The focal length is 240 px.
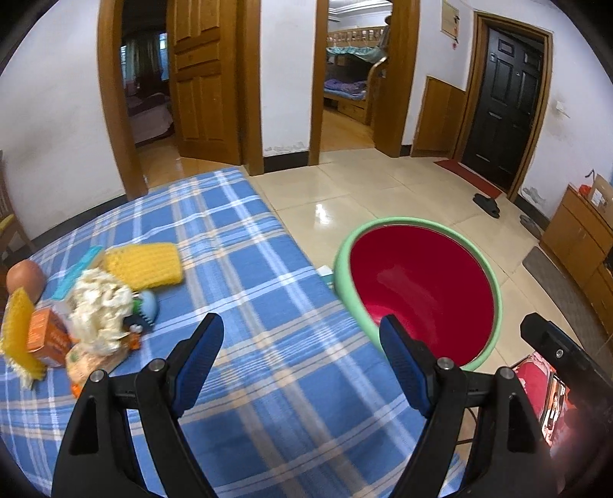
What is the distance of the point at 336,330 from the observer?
7.52 inches

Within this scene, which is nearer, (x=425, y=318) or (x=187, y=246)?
(x=187, y=246)

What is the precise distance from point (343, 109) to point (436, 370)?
13.671ft

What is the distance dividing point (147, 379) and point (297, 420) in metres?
0.120

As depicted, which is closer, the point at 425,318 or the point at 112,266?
the point at 112,266

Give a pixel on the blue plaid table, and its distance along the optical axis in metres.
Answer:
(249,299), 0.210 metres

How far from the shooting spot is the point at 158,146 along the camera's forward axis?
2.275m

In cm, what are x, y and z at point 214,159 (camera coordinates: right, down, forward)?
(-75.9, -80.1, 178.4)

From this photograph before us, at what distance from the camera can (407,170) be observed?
182.5 centimetres

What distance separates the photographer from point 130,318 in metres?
0.157

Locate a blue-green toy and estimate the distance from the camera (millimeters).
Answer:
(143, 306), 175 millimeters

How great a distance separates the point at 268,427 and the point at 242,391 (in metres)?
0.034

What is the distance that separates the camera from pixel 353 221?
4.076 ft

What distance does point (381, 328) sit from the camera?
0.113 meters

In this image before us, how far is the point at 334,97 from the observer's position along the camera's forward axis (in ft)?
11.249

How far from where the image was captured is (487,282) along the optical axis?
266 millimetres

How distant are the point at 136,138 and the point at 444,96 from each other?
3695mm

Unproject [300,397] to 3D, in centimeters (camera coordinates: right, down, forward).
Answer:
(-0.2, 10.5, 14.9)

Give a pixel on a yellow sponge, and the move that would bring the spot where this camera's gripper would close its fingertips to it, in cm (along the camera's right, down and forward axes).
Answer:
[143,264], offset (-16.2, -2.4, 6.8)

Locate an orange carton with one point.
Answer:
[48, 340]

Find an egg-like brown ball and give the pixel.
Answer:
[25, 276]

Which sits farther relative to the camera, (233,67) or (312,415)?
(233,67)
